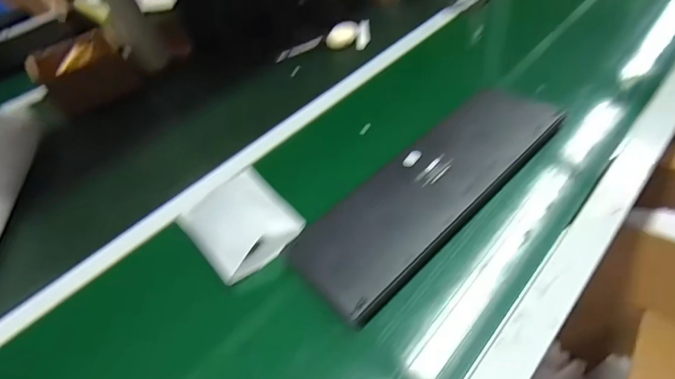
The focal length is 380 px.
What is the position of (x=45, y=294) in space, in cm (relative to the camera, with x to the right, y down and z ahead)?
(-35.5, 12.8, 46.3)

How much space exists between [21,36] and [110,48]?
1.598 feet

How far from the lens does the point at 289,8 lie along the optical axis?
0.79 metres

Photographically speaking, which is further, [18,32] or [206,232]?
[18,32]

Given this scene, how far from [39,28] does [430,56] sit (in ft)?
3.49

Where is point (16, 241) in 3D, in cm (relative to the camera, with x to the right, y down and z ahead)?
(-43.3, 7.0, 51.4)

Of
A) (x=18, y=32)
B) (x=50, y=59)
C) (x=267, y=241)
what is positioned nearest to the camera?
(x=267, y=241)

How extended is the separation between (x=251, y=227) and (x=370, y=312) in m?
0.18

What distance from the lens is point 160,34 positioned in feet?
2.64

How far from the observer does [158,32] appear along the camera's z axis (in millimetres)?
799

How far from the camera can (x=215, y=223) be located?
1.649 ft

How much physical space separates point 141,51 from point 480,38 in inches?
35.10

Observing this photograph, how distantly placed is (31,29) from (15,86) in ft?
0.54

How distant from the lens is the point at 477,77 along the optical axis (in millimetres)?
1138

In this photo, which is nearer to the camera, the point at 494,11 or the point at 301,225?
the point at 301,225

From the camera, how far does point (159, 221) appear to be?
1.711 ft

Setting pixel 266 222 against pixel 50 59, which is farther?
pixel 50 59

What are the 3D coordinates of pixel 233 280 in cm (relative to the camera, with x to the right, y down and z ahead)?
(-12.0, 10.5, 44.1)

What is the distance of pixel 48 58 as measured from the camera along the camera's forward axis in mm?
731

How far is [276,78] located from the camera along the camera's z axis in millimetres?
750

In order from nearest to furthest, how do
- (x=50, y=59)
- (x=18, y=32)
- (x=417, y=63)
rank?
1. (x=50, y=59)
2. (x=417, y=63)
3. (x=18, y=32)

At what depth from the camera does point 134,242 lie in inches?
19.72

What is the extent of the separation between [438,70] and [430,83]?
3.6cm
